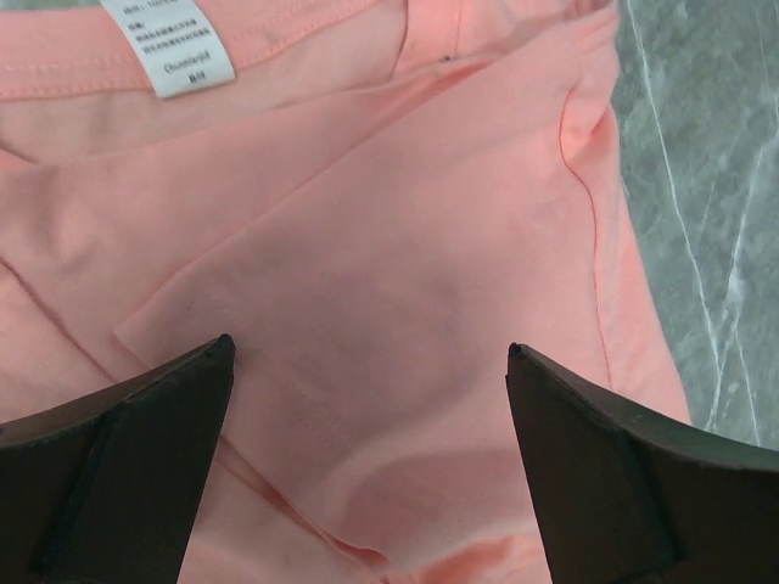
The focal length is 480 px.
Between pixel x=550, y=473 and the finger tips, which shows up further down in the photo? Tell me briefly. In the photo, pixel x=550, y=473 appears further down.
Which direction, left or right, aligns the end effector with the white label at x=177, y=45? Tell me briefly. Should be left.
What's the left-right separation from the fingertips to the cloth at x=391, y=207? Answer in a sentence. It comes to 0.6 centimetres to the right.
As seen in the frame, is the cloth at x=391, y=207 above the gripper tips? Yes.
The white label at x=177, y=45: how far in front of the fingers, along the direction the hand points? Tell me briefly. 7.5 centimetres from the fingertips.
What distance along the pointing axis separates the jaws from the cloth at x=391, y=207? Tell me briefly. Roughly 5.2 centimetres ahead of the tips.
